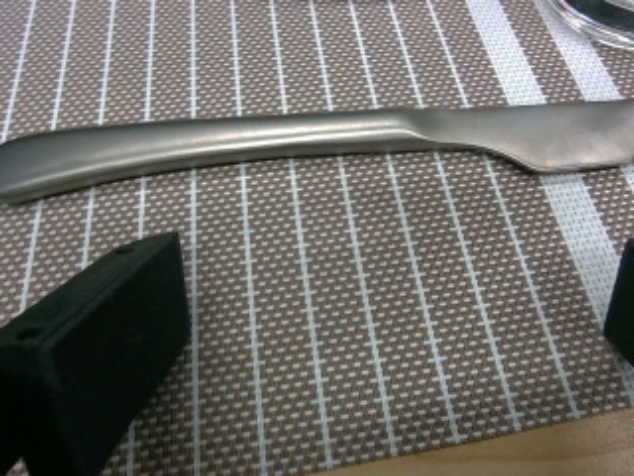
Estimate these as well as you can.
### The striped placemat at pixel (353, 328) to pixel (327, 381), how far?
1.2cm

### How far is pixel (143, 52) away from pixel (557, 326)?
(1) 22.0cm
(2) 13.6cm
(2) 13.6cm

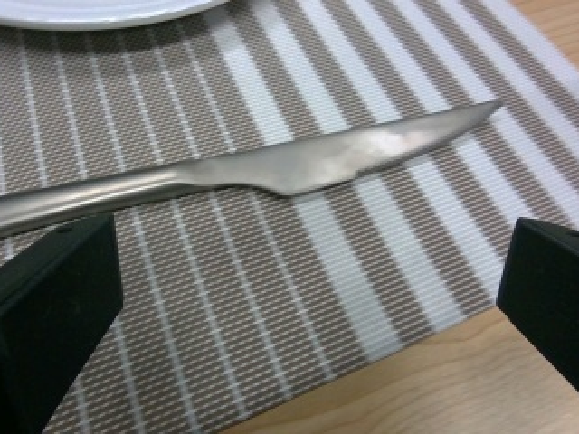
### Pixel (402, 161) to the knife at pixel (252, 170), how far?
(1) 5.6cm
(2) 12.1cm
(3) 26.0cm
(1) 5.6cm

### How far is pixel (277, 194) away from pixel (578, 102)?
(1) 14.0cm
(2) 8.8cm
(1) 14.0cm

